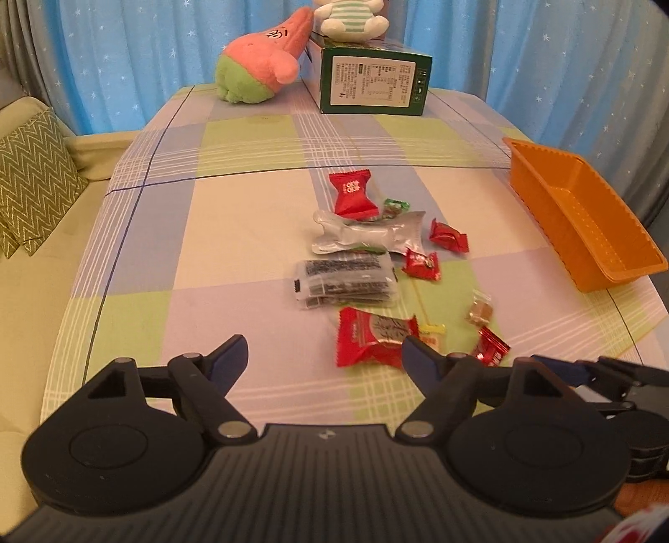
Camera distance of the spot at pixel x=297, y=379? 22.3cm.
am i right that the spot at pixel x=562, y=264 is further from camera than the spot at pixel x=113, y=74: No.
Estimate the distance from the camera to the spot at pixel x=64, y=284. 61.6cm.
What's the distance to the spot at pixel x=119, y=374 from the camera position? 7.7cm.
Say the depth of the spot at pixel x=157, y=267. 27.9cm.
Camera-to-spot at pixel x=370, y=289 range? 25.8cm.
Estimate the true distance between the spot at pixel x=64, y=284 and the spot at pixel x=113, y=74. 76.6cm.
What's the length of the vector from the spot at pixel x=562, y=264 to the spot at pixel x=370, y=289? 27.4cm.
